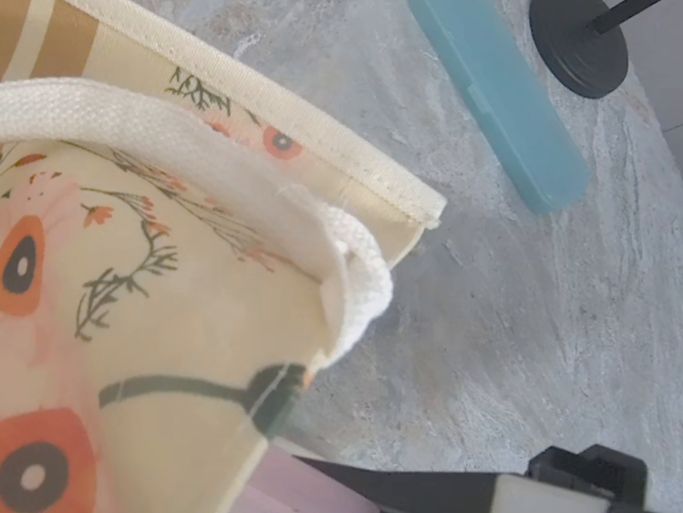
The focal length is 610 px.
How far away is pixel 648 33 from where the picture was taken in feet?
2.54

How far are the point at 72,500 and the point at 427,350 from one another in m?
0.37

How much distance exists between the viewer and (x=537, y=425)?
0.52 metres

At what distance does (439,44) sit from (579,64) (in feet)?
0.56

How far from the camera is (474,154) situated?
557 millimetres

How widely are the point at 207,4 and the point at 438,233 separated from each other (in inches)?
9.32

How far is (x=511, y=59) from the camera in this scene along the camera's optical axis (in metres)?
0.61

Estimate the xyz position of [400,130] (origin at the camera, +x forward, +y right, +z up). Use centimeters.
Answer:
(50.9, 4.0, 9.1)

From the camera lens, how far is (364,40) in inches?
20.04

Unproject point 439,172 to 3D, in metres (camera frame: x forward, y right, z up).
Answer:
(0.525, 0.069, 0.062)

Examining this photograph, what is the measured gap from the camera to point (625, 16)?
26.35 inches

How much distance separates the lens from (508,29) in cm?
62.3

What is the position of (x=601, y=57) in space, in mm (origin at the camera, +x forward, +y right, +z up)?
(691, 236, 182)

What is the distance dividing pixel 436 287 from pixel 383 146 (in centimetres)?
10.6

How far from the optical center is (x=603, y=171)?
2.171ft

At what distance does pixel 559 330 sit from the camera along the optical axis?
566 mm
